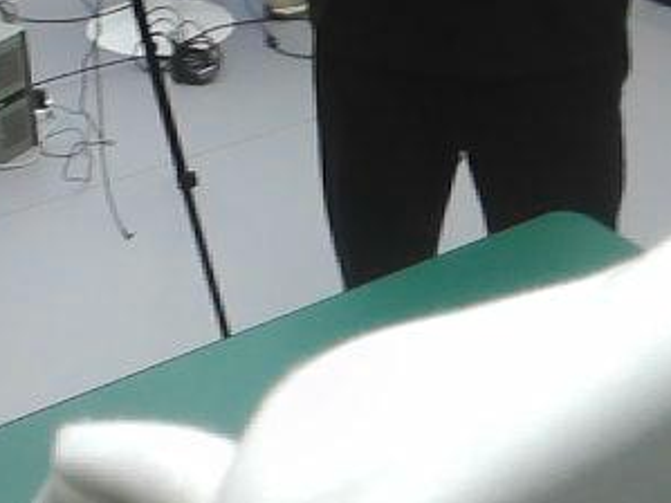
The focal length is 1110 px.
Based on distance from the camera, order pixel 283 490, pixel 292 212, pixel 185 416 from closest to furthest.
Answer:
pixel 283 490, pixel 185 416, pixel 292 212

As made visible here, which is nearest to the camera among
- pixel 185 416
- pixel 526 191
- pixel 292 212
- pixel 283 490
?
pixel 283 490

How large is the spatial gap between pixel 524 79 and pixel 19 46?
5.706ft

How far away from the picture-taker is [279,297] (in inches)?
91.03

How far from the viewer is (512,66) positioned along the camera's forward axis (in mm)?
1310

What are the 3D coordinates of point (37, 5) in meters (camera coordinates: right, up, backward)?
(-0.982, 0.812, -3.607)

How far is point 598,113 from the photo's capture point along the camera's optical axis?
54.37 inches

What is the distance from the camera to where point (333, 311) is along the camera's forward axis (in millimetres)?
992

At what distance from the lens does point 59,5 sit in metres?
3.604

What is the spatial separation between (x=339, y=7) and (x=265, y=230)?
1.234 m

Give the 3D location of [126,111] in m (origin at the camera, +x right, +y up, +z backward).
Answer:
(-0.581, 0.393, -3.063)

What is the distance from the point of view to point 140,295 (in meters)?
2.342

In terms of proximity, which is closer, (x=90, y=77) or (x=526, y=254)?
(x=526, y=254)

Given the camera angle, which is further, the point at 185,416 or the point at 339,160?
the point at 339,160

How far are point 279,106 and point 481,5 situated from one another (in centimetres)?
183.6

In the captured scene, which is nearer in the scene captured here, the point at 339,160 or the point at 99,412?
the point at 99,412

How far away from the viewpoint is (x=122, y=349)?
2186 millimetres

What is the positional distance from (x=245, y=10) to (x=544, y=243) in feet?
8.780

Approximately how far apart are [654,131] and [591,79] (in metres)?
1.743

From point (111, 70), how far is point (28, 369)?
4.622 ft

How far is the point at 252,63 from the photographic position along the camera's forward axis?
3.306m

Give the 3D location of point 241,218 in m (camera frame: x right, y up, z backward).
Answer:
(-0.219, 0.076, -2.576)

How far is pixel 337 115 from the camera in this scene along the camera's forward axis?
56.65 inches
